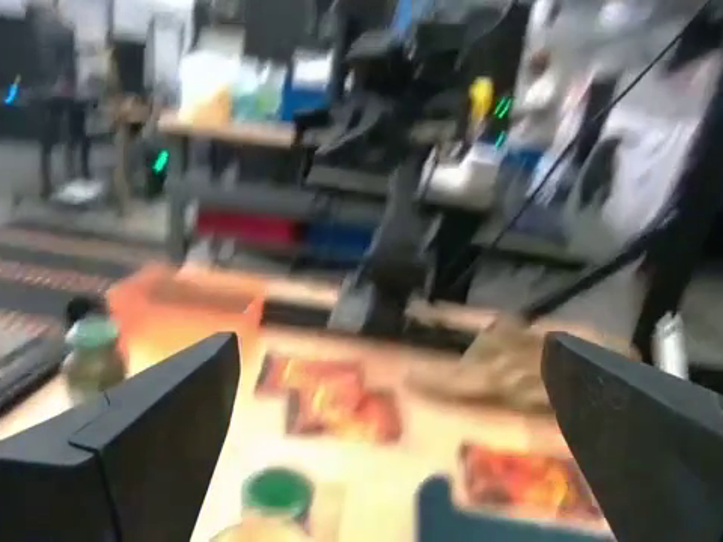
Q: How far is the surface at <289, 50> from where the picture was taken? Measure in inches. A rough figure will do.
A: approx. 106 inches
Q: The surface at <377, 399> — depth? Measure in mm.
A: approx. 582 millimetres
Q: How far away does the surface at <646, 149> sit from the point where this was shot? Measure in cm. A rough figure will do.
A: approx. 334 centimetres
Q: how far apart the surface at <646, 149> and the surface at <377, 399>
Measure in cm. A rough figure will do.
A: approx. 349 centimetres
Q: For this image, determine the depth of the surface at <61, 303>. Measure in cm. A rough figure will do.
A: approx. 251 centimetres
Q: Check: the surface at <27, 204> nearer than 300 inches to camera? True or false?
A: true
